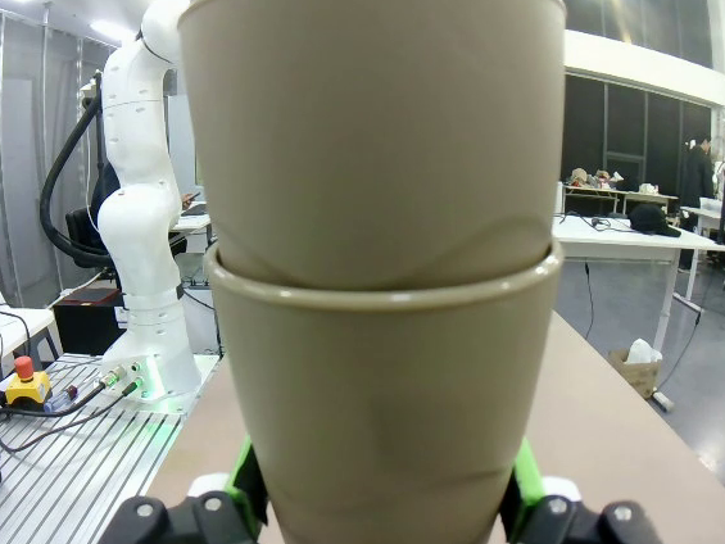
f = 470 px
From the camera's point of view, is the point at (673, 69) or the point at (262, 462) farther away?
point at (673, 69)
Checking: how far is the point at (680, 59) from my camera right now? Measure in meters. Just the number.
5.279
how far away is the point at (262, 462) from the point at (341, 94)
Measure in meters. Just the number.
0.080
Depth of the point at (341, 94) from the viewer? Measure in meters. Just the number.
0.059
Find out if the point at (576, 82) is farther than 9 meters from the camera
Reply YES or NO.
NO
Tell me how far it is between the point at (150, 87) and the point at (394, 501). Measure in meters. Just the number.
0.759
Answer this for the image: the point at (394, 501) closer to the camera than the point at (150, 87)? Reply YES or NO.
YES
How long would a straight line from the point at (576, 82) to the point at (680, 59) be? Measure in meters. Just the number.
1.911
